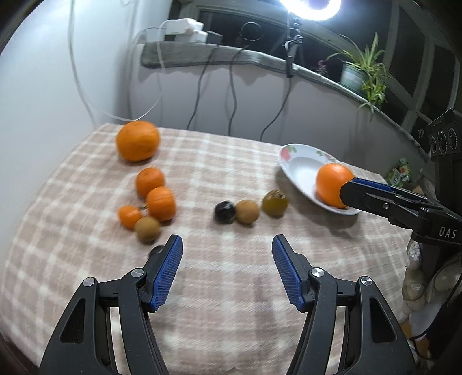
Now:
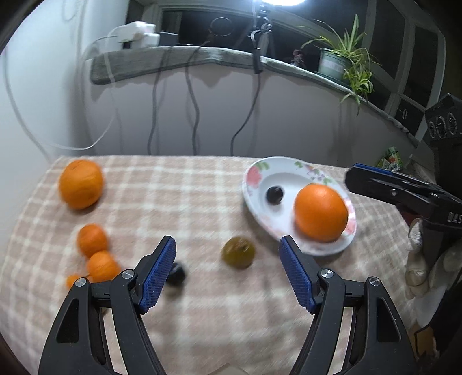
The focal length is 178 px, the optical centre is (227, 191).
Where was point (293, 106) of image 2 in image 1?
[317, 109]
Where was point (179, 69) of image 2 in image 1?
[223, 66]
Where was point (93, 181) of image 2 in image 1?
[154, 137]
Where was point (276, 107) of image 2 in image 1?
[302, 109]
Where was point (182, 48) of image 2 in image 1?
[227, 48]
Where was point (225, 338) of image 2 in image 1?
[263, 268]
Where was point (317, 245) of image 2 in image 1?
[334, 208]
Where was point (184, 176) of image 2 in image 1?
[228, 149]
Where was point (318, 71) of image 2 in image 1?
[340, 81]
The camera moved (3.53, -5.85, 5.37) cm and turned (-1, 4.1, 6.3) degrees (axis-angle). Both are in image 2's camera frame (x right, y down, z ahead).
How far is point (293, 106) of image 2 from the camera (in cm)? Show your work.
Match in image 1: (317, 109)
Lens distortion: too large to triangulate
Depth by eye ≈ 43.9 cm
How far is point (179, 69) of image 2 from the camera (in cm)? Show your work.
Match in image 1: (223, 66)
Lens distortion: too large to triangulate
Depth by eye ≈ 33.6 cm
